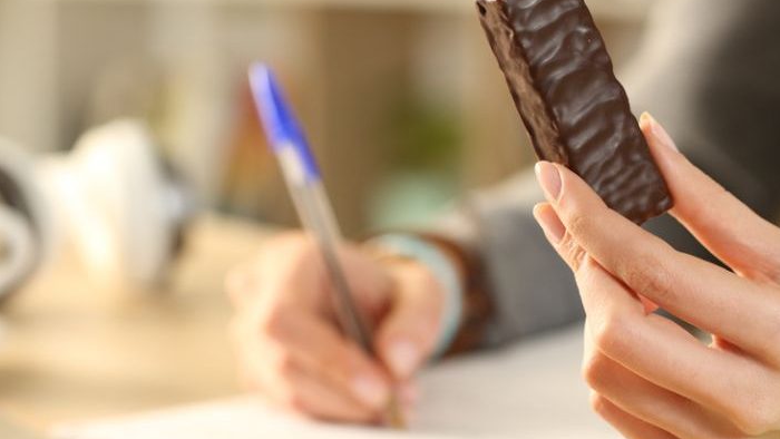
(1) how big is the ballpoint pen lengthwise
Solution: 156 mm.
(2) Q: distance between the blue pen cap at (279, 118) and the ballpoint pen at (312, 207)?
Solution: 38 mm.
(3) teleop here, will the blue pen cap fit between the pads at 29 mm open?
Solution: Yes.
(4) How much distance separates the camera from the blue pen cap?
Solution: 956 mm.
